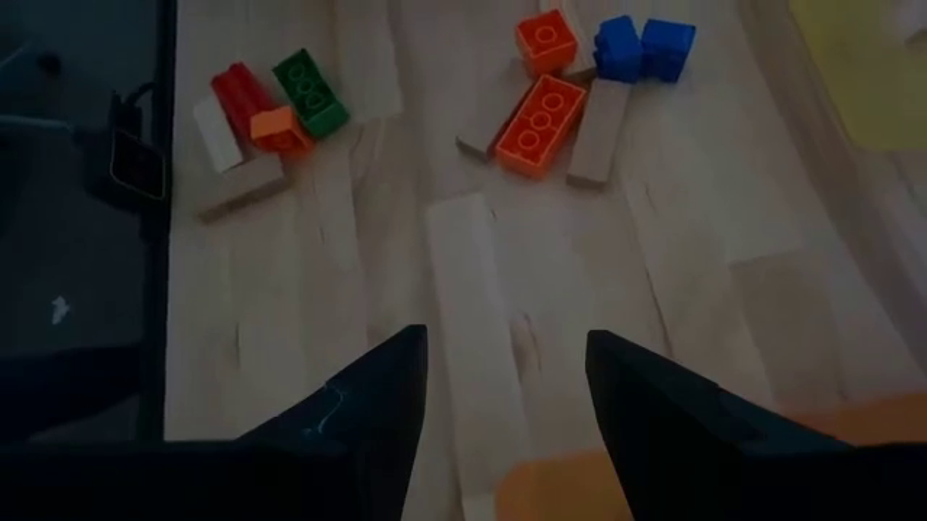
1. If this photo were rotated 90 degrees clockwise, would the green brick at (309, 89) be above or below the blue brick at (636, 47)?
Above
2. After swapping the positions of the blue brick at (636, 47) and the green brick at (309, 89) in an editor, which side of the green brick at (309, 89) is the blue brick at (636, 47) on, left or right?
Left
